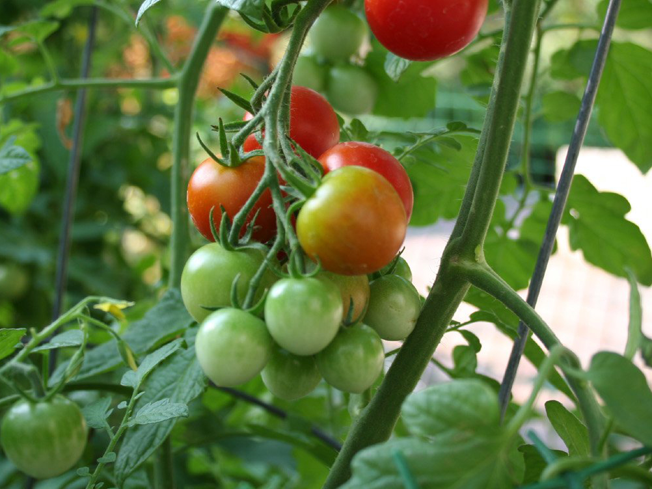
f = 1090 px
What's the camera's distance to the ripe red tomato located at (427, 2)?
~0.283 m
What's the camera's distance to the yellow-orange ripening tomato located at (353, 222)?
~0.258 m
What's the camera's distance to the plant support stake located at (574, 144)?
~0.339 m
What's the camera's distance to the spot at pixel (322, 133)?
~0.317 m
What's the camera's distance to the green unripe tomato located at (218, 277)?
~0.278 m
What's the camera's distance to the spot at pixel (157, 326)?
~0.374 m
